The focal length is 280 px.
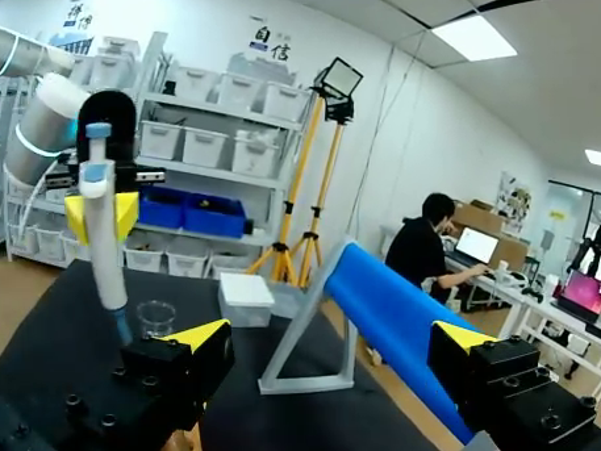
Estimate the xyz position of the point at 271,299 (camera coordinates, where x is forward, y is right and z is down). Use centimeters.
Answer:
(57.0, -6.3, 15.4)

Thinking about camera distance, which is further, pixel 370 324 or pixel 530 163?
pixel 530 163

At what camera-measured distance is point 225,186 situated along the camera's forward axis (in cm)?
231.0

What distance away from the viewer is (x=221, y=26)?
1873mm

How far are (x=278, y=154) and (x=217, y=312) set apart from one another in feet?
6.072

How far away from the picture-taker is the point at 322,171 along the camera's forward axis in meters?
2.486

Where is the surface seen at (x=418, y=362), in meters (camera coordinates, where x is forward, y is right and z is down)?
(0.182, 0.089, 0.107)

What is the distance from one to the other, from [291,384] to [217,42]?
245.4 centimetres

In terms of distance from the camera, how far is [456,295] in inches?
106.44

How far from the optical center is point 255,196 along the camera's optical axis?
2.403 m

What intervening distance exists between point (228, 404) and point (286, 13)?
272.9 cm

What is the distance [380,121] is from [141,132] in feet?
7.042

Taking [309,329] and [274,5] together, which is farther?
[274,5]

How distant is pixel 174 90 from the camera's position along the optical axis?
1712 mm

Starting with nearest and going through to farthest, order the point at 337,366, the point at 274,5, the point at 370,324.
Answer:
the point at 370,324 < the point at 337,366 < the point at 274,5

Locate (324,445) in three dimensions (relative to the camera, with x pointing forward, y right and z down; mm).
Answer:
(294, 22, 303)

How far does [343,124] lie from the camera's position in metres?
1.963

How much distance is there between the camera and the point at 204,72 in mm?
1591

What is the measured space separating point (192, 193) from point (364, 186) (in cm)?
162.4

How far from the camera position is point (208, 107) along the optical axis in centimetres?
160.1

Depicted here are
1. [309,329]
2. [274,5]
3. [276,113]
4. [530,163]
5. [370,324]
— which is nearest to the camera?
[370,324]

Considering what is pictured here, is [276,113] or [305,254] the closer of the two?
[276,113]

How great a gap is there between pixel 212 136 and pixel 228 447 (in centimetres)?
170.1
